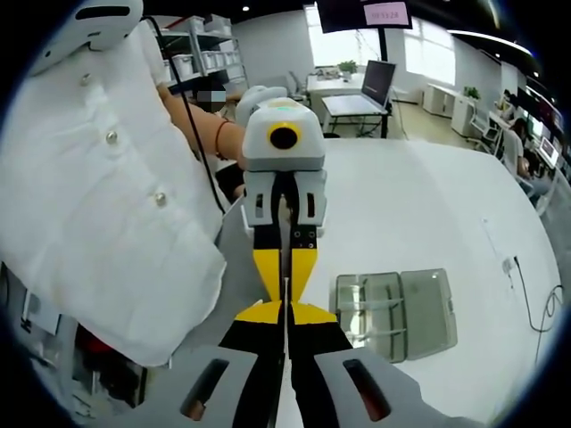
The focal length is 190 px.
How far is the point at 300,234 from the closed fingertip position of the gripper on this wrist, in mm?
60

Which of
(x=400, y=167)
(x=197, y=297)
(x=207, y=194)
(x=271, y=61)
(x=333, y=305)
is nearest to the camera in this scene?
(x=197, y=297)

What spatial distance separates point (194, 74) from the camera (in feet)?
4.379

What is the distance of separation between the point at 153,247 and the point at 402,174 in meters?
0.661

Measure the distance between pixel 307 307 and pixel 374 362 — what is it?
57mm

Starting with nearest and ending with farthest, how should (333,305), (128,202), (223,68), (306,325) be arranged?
(306,325), (128,202), (333,305), (223,68)

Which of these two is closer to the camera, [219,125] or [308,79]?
[219,125]

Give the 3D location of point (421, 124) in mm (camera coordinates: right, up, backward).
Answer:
(2530, 1752, -2528)

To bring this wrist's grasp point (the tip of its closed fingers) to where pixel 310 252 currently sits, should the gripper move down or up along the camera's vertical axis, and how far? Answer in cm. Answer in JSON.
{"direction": "up", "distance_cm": 3.3}

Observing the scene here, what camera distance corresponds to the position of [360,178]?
54.2cm

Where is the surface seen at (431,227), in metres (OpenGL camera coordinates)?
(0.370, -0.025, -0.376)

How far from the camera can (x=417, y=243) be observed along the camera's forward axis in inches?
14.11

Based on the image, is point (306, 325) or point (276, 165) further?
point (276, 165)

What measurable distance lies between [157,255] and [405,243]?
0.454m

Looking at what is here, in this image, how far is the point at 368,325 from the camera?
273 mm

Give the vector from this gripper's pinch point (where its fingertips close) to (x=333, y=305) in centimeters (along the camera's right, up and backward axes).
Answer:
(8.3, -10.0, -19.0)

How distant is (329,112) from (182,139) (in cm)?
71.5

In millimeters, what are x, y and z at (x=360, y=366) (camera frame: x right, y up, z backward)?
(26, -52, -47)

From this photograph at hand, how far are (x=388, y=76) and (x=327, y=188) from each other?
626mm

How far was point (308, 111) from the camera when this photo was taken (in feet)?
0.449

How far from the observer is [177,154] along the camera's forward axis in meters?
0.194

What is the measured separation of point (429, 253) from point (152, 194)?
0.503 meters

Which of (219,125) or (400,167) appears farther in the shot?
(400,167)

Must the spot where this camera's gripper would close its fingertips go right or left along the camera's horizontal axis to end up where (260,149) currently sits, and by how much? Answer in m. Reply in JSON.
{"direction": "left", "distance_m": 0.026}

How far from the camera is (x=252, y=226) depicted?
6.40 inches

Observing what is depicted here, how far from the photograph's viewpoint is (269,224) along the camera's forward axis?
0.162 metres

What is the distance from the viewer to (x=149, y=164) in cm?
14.9
